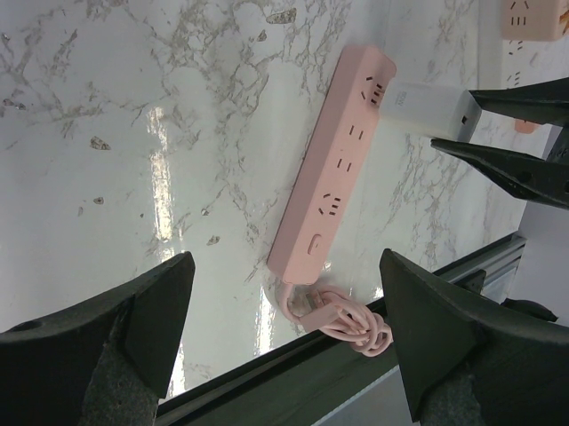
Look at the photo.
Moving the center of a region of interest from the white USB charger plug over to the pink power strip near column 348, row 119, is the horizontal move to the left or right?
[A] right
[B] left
[B] left

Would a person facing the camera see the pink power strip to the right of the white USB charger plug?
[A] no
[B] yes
[B] yes

